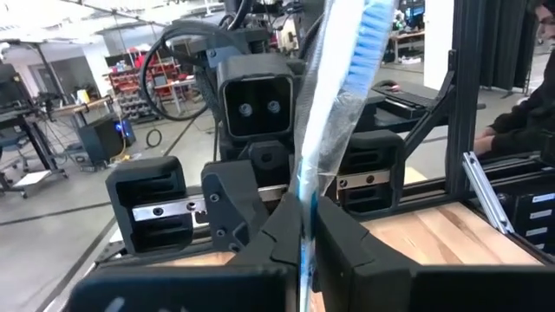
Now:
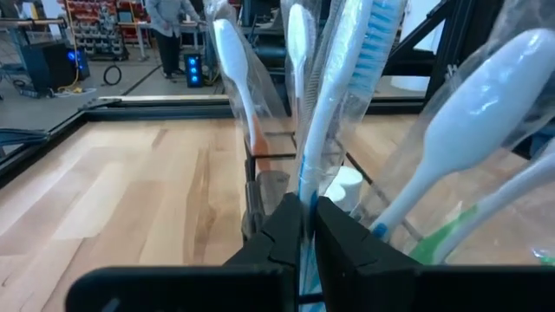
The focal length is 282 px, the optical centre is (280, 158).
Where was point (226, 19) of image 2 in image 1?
moved
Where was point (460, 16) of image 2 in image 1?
[464, 114]
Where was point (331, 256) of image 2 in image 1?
on the gripper
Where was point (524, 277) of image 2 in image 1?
on the gripper
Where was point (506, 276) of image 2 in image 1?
on the gripper
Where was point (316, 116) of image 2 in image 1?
moved
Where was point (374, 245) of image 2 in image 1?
on the gripper
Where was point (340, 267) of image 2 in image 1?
on the gripper
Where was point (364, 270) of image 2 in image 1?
on the gripper
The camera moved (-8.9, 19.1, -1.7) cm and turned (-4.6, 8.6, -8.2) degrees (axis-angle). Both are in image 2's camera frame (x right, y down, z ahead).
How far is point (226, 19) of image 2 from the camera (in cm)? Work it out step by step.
Match in image 1: it moved, so can't triangulate
Depth ≈ 14.2 cm
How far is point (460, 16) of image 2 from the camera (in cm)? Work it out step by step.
Match in image 1: (464, 114)
Lens distortion: small
Without the rotation = (464, 114) rotated by (4.6, -8.6, 8.2) degrees = (416, 117)
Shift in y = 117 - 16 = 101 px
Pixels from centre = 117 - 158 = -41 px
Depth = (focal length × move down - pixels from centre × move ahead) / shift = (282 × 19.1 - (-41) × (-1.7)) / 101 = (5386.2 - 69.7) / 101 = 5316.5 / 101 = 52.6 cm
